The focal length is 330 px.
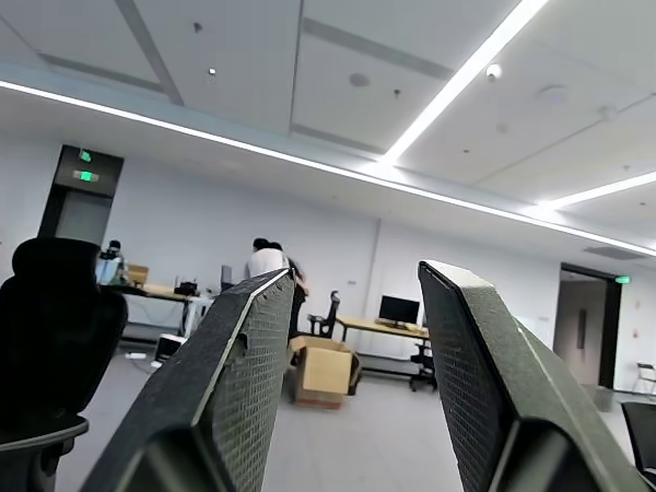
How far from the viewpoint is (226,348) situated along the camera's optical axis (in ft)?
0.208

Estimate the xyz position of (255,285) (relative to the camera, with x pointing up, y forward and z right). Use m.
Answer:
(-0.010, 0.080, -0.018)

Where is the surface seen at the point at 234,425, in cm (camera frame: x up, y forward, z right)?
(-3.7, 6.6, -1.9)

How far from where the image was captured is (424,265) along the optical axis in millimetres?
87

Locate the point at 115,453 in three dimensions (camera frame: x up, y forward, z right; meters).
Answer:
(-0.038, 0.059, -0.039)

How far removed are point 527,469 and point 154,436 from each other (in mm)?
64

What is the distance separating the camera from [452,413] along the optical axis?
7.3 centimetres

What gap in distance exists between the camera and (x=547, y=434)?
0.049 meters

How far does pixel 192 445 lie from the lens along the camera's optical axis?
6.1 centimetres

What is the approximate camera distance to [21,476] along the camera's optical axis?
31.10 inches

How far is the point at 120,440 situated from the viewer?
0.198 ft

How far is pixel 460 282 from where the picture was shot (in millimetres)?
73

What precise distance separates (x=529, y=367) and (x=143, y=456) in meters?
0.069

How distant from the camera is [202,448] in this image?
6.2cm
